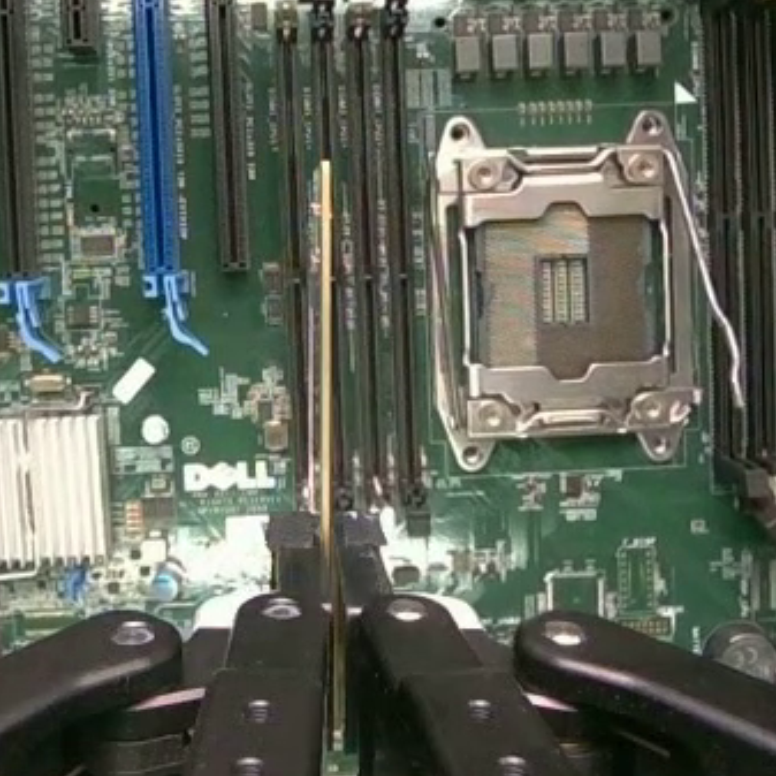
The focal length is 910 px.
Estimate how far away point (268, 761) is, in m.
0.08
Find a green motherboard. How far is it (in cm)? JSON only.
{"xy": [125, 194], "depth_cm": 26.5}
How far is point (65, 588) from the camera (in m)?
0.27
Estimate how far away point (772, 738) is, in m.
0.08
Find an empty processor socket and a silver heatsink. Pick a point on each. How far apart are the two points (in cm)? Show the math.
Empty processor socket: at (565, 288), depth ≈ 26.5 cm
Silver heatsink: at (26, 496), depth ≈ 26.1 cm
Gap across the image ≈ 16.7 cm
Depth gap = 26.5 - 26.1 = 0.4 cm
Total distance = √(gap across the image² + depth gap²) = √(16.7² + 0.4²) = 16.7 cm
